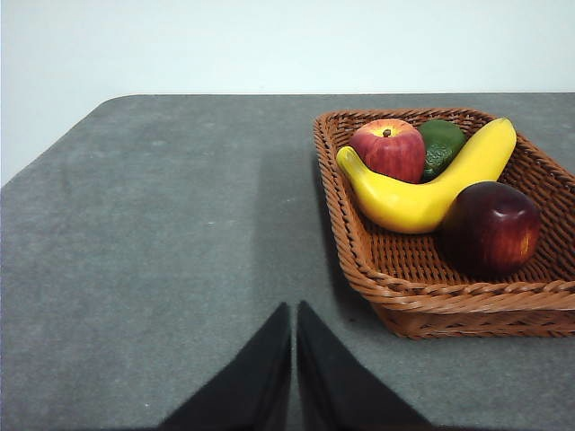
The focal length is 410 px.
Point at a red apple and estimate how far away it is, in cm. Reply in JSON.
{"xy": [388, 149], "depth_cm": 33.7}
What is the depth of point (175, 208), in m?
0.384
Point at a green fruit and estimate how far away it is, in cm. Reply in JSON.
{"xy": [440, 145], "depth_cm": 37.9}
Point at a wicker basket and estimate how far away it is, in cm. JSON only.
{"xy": [422, 291], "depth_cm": 21.0}
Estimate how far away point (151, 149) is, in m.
0.497
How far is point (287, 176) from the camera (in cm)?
44.4
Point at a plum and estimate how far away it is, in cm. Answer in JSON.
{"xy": [491, 229], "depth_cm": 26.7}
